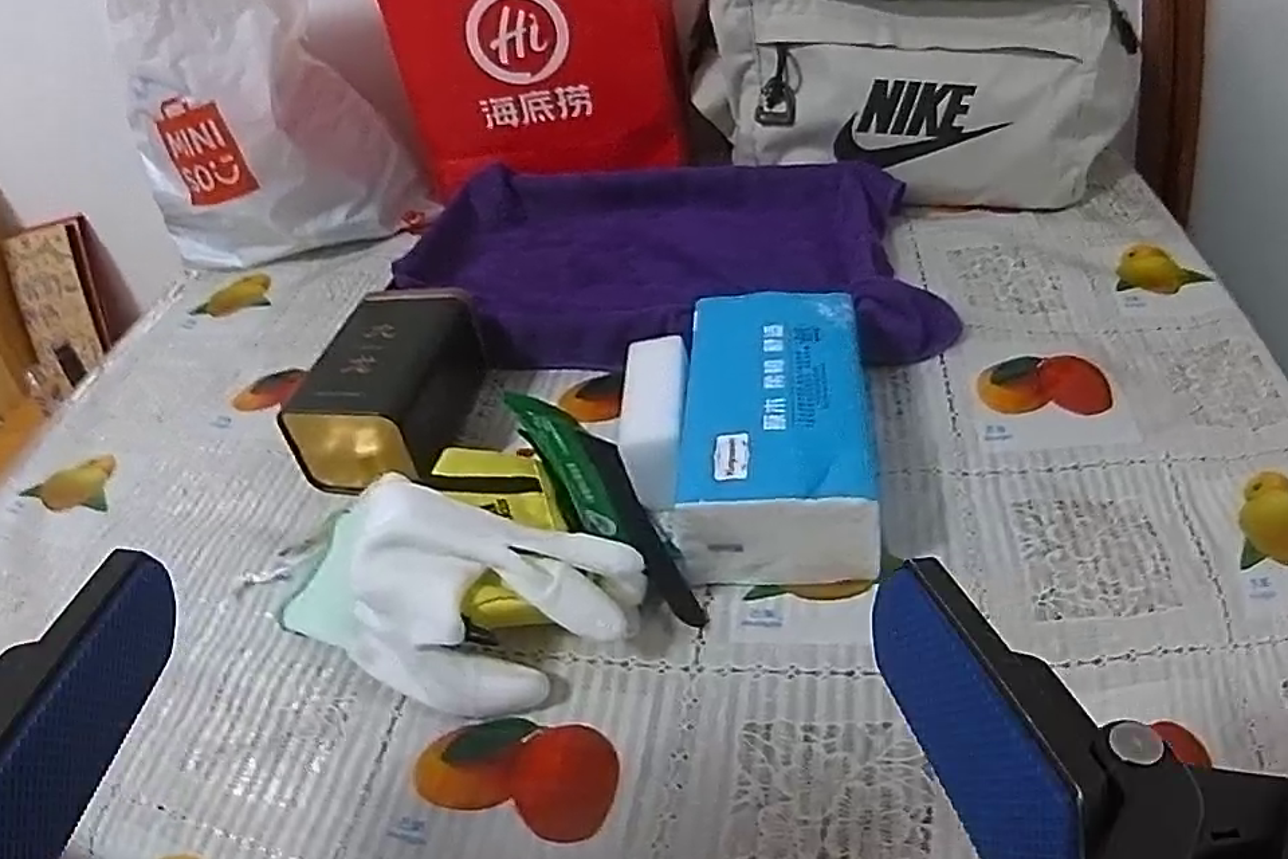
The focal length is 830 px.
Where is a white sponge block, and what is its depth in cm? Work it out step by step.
Location: (652, 406)
Endpoints: (641, 504), (657, 338)
Apparent size = sqrt((657 - 641)^2 + (504 - 338)^2) = 167 px
True size: about 8.8 cm
Depth = focal length * true size / apparent size = 830 * 8.8 / 167 = 43.7 cm
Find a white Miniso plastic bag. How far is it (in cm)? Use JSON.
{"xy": [264, 157], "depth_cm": 66.1}
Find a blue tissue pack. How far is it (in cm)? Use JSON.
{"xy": [778, 473], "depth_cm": 33.0}
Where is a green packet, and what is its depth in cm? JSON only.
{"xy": [585, 466], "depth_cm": 41.6}
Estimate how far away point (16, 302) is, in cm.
104.1
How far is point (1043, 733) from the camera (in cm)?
6.4
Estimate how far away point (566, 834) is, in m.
0.270
